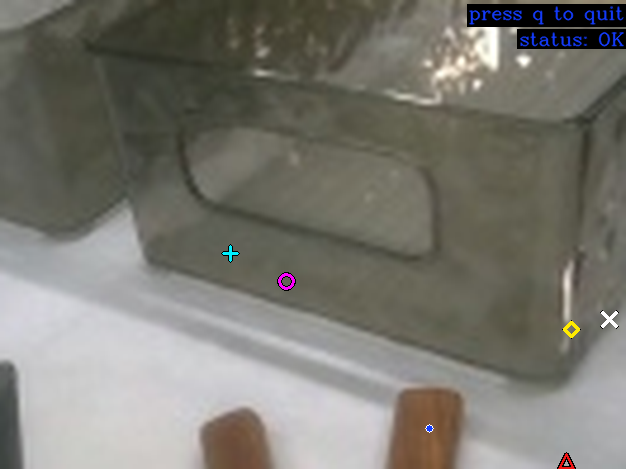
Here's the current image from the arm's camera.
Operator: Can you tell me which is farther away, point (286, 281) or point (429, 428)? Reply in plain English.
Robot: Point (286, 281) lies farther out.
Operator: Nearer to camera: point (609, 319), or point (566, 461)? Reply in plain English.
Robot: Looks like point (566, 461).
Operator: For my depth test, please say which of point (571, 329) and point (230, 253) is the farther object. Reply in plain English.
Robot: Point (230, 253) is farther.
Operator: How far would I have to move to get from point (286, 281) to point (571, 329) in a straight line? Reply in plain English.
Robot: Around 0.085 m.
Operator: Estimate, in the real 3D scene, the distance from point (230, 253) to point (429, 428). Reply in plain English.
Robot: They're about 0.096 m apart.
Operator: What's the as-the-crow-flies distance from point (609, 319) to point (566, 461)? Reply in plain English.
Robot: About 0.055 m apart.
